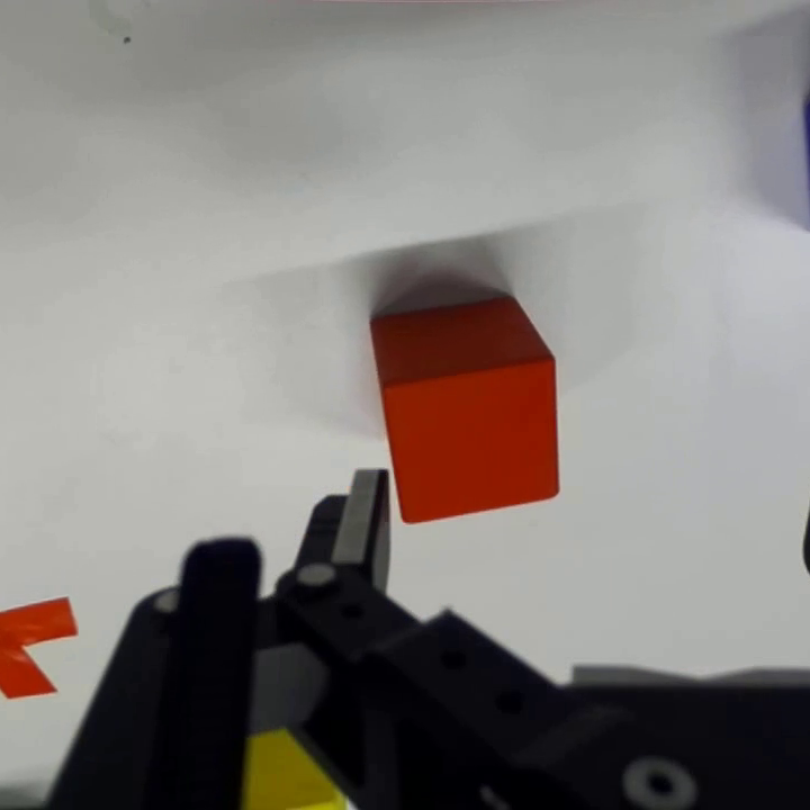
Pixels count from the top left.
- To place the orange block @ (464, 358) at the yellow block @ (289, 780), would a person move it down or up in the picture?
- Down.
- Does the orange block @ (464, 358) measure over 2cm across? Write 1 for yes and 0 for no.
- 1
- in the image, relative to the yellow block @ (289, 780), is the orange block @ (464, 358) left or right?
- Right.
